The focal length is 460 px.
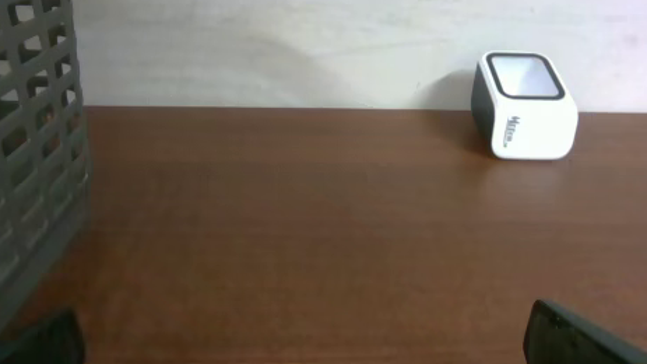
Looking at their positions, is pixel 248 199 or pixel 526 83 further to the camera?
pixel 526 83

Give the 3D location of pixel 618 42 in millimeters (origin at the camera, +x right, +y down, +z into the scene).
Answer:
(382, -180, 591)

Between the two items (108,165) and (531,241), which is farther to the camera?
(108,165)

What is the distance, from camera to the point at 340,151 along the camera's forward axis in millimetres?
516

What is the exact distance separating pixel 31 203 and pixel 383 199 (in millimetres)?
290

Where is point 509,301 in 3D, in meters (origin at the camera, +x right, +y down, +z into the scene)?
(0.133, 0.086, 0.332)

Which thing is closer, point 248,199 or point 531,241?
point 531,241

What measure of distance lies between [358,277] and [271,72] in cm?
35.1

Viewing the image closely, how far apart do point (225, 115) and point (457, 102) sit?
318 millimetres

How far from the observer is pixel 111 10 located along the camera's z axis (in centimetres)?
55.8

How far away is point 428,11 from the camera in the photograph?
0.566 meters

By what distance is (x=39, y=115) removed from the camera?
0.962ft

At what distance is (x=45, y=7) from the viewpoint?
0.291 meters

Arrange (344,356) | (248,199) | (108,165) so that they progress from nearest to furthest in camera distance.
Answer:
(344,356)
(248,199)
(108,165)

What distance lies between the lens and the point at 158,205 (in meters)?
0.420

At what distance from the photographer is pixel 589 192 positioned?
18.00 inches

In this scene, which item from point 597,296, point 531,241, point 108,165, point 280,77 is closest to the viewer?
point 597,296

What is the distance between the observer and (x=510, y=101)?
48.4cm

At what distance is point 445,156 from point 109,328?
37.5cm

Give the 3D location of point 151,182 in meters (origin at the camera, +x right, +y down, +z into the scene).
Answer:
(-0.174, 0.001, 0.452)

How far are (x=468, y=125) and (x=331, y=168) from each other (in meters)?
0.212

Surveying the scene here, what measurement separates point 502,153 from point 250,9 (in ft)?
1.140

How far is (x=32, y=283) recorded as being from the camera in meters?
0.312
